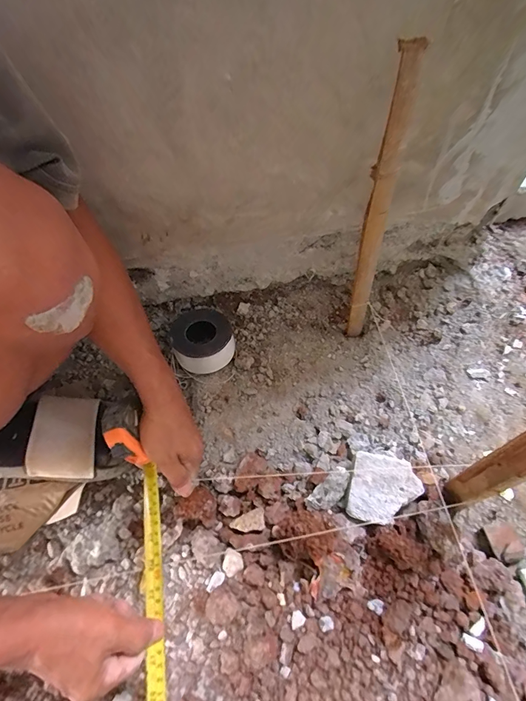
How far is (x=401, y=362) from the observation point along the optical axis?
0.550m

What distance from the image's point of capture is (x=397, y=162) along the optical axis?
1.166 feet

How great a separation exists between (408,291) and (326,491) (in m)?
0.344

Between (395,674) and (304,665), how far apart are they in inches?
3.55

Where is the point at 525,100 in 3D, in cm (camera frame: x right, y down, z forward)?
(23.1, -22.0, 32.5)

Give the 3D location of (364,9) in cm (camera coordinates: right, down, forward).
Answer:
(8.5, -28.6, 31.0)

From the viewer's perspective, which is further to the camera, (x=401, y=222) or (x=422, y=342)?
(x=422, y=342)

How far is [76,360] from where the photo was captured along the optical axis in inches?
22.40

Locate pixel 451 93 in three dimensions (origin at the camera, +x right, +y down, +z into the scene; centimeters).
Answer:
(20.3, -27.8, 39.9)

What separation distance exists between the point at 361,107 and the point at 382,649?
1.757ft

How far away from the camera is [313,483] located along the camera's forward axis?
45.5cm

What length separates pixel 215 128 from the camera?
1.181 feet

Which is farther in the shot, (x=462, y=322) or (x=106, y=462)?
(x=462, y=322)

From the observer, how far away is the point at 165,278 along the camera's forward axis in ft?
1.695

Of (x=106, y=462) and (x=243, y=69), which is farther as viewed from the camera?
(x=106, y=462)

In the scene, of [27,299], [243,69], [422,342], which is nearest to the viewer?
[27,299]

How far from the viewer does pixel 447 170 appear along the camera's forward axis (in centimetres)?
44.3

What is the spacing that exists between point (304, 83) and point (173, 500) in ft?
1.568

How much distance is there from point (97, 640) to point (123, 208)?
0.411 metres

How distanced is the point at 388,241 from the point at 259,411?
0.302 meters

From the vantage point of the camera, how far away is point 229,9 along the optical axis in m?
0.289

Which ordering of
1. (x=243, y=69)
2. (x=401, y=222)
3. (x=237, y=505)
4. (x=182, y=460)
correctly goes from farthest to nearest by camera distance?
(x=401, y=222) → (x=237, y=505) → (x=182, y=460) → (x=243, y=69)

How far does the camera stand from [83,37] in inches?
11.37
